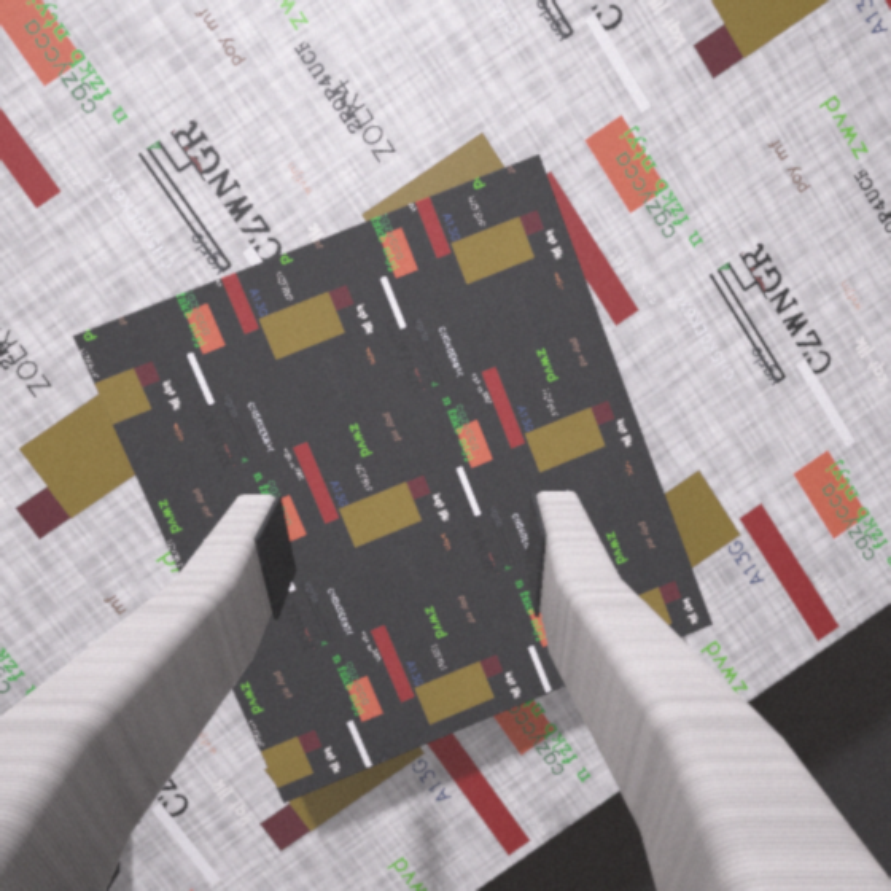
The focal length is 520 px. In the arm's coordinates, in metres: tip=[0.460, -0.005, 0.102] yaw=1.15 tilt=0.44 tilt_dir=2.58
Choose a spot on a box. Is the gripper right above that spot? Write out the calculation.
Box: at (395, 462)
Going straight down, the gripper lands at: (413, 477)
Gap right in the picture ≈ -0.006 m
Gap up in the picture ≈ 0.006 m
Picture right, in the arm's axes = (cos(yaw), sin(yaw)) = (cos(1.15), sin(1.15)) = (0.408, 0.913)
Picture up, in the arm's axes = (-sin(yaw), cos(yaw)) = (-0.913, 0.408)
Move = gap right × picture right + gap up × picture up = -0.006 × (0.408, 0.913) + 0.006 × (-0.913, 0.408) = (-0.008, -0.003) m
New position = tip + move = (0.460, -0.005) + (-0.008, -0.003) = (0.452, -0.008) m
Length of the move = √((-0.008)² + (-0.003)²) = 0.009 m
Lined up (within 0.02 m)? 0.009 < 0.02, so yes
